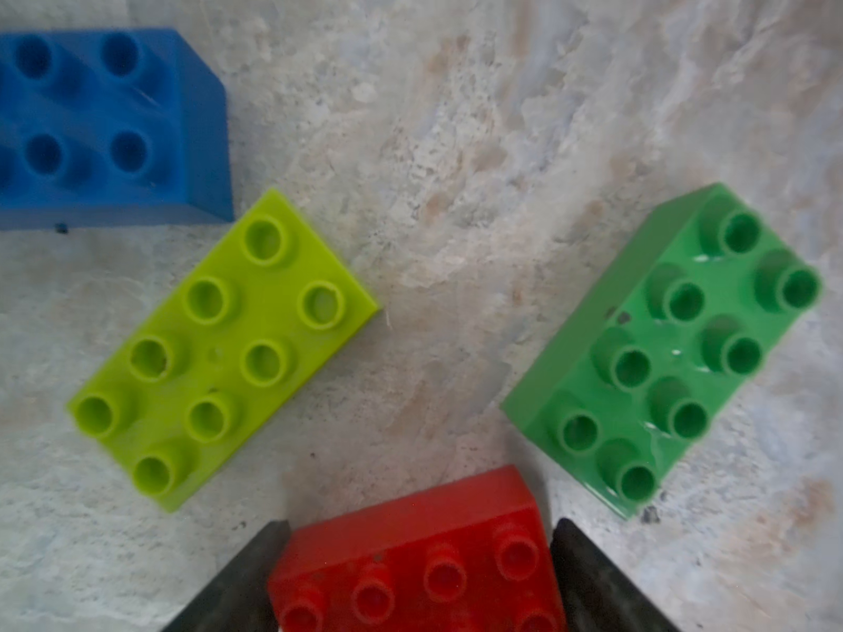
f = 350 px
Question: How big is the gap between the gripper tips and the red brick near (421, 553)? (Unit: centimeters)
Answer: 2.3 centimeters

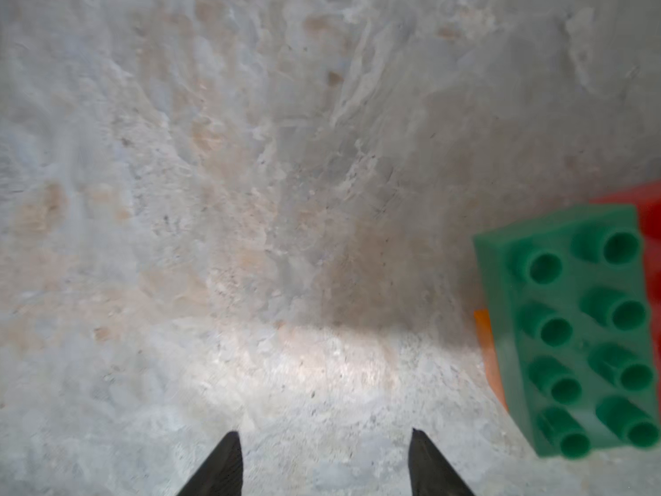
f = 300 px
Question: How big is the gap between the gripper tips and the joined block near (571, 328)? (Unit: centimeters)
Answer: 7.6 centimeters

